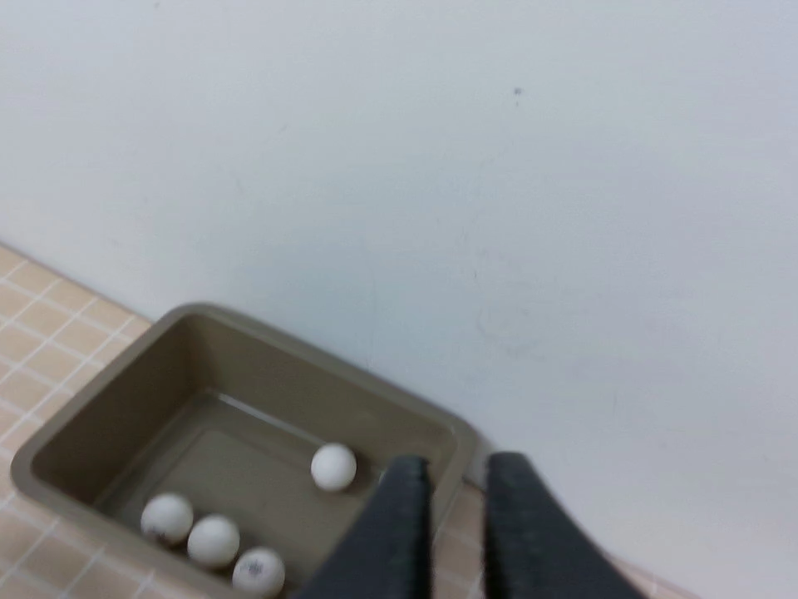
1. Quick one: is the smooth round white ball seen at (x=332, y=460) under 3 in wide?
yep
2. what's the real distance the smooth round white ball seen at (x=332, y=460) to the smooth matte white ball seen at (x=169, y=510)
Give it in inches. Round it. Reply in plain English.
Straight-line distance, the smooth round white ball seen at (x=332, y=460) to the smooth matte white ball seen at (x=169, y=510): 5 in.
